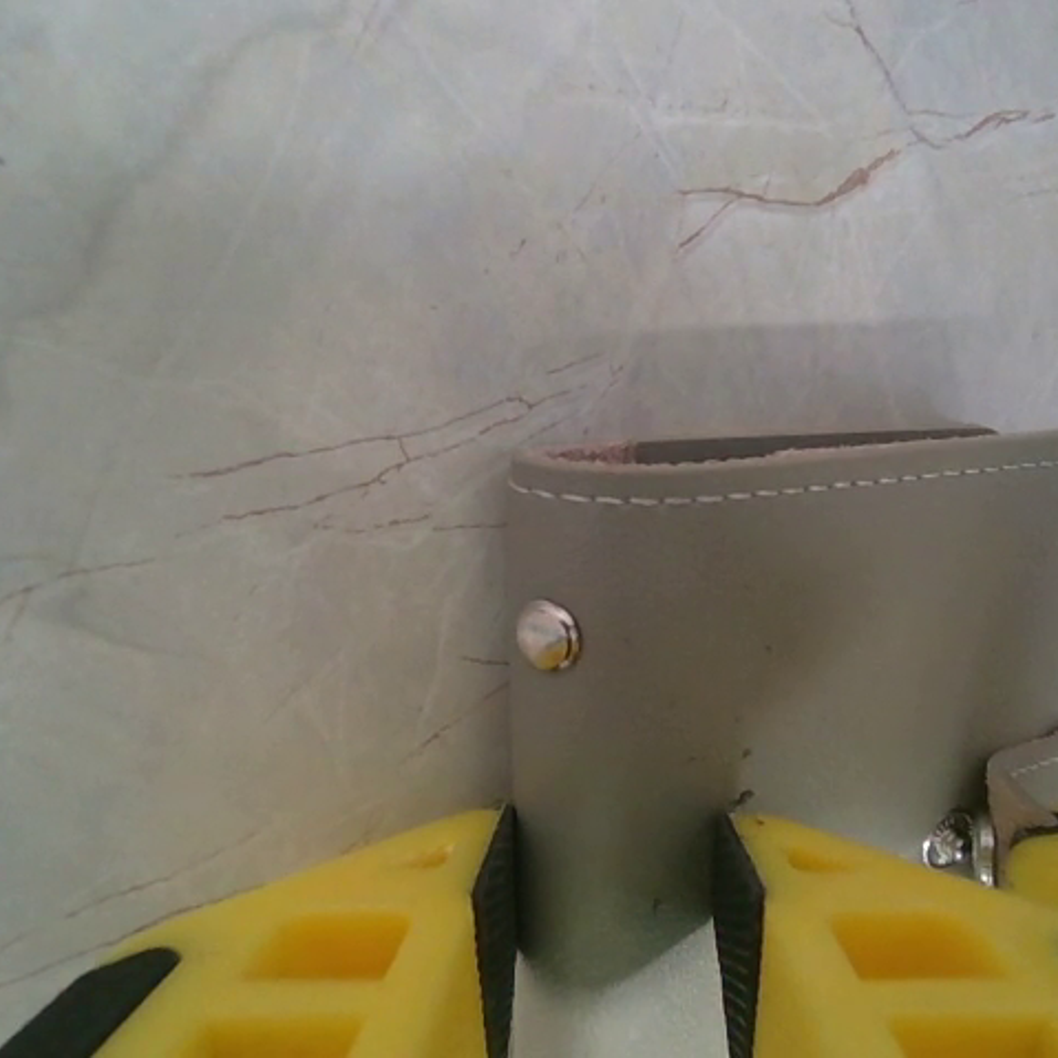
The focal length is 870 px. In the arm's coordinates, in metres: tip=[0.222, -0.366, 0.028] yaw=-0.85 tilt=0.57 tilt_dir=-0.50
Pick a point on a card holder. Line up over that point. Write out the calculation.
Card holder: at (827, 661)
Where the gripper would land: (619, 858)
Gap right in the picture ~ 0.021 m
Gap up in the picture ~ 0.022 m
Picture right, in the arm's axes = (cos(yaw), sin(yaw)) = (cos(-0.85), sin(-0.85)) = (0.660, -0.751)
Picture up, in the arm's axes = (-sin(yaw), cos(yaw)) = (0.751, 0.660)
Move = gap right * picture right + gap up * picture up = 0.021 * (0.660, -0.751) + 0.022 * (0.751, 0.660) = (0.030, -0.001) m
Target = tip + move = (0.222, -0.366) + (0.030, -0.001) = (0.252, -0.367) m
Distance to move = sqrt(0.030**2 + (-0.001)**2) = 0.030 m
Lined up before moving (within 0.02 m)? 0.030 >= 0.02, so no
